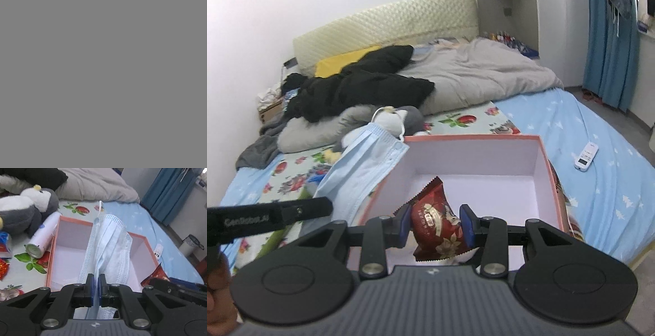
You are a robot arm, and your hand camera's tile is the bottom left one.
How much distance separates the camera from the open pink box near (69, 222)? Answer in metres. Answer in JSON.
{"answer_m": 0.444}
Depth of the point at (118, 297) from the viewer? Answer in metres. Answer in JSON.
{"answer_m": 0.101}
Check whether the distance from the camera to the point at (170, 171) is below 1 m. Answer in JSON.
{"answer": false}
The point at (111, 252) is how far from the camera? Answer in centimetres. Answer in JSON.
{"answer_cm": 18.6}
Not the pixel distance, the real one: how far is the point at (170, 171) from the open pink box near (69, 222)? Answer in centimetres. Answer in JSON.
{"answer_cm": 231.6}
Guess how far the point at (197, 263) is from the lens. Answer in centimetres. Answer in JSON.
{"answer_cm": 195.2}
